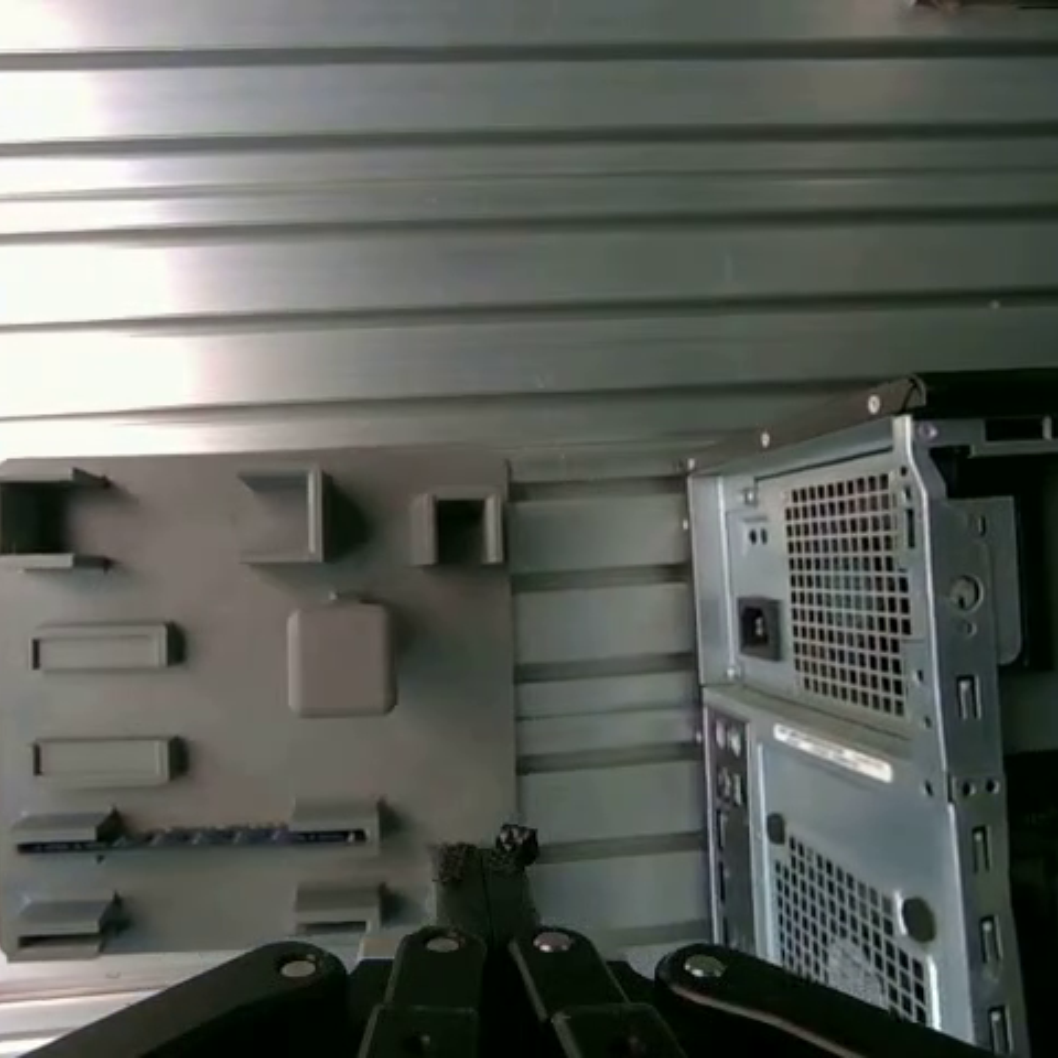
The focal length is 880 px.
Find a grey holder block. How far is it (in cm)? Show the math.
Position in the image: (457, 523)
Edge pixels: (411, 527), (501, 527)
Apparent size = 501 − 411 = 90 px
True size ≈ 3.6 cm
Depth = focal length × true size ÷ apparent size = 880 × 3.6 ÷ 90 = 35.2 cm
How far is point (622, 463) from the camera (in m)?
0.389
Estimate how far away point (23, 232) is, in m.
0.376
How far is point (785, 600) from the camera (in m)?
0.328
